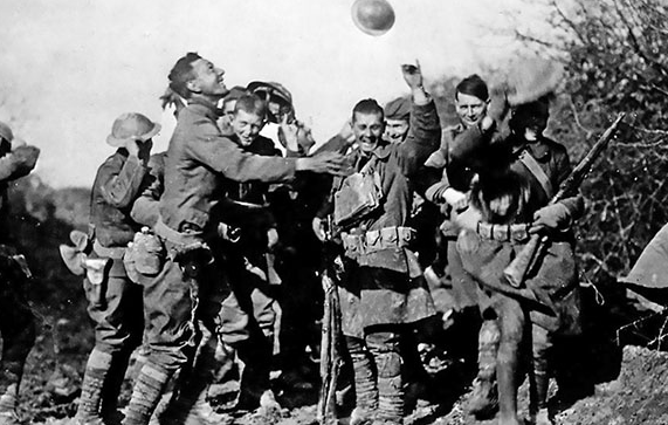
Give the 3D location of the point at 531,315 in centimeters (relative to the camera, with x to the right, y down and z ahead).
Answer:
(116, 60, 642)

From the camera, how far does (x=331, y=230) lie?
672 centimetres

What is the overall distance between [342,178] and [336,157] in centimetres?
68

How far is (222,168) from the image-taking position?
20.2ft

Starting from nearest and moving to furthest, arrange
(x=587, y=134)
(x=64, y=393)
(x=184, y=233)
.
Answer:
(x=184, y=233) < (x=64, y=393) < (x=587, y=134)

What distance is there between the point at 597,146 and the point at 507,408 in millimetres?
1565

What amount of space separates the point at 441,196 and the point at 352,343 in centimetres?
106

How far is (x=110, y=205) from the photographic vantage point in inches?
271

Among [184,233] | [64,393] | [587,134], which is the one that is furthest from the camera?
[587,134]

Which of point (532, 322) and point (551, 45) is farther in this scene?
point (551, 45)

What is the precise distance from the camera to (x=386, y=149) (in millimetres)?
6571

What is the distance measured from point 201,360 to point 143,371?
1.98 feet

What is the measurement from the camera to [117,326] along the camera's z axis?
6.80m

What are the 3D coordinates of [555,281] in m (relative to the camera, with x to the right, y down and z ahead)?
(1.29, 0.40, 6.37)

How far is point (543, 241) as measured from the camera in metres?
6.33

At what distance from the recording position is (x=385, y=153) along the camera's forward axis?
6.54 meters

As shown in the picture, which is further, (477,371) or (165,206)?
(477,371)

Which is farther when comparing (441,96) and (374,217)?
(441,96)

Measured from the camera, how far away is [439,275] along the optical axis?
7.62 meters

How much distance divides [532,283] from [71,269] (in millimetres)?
2914

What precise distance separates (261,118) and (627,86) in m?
4.38

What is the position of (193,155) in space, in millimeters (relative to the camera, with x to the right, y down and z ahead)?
(-798, -326, 6238)

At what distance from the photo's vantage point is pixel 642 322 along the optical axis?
7.76 m
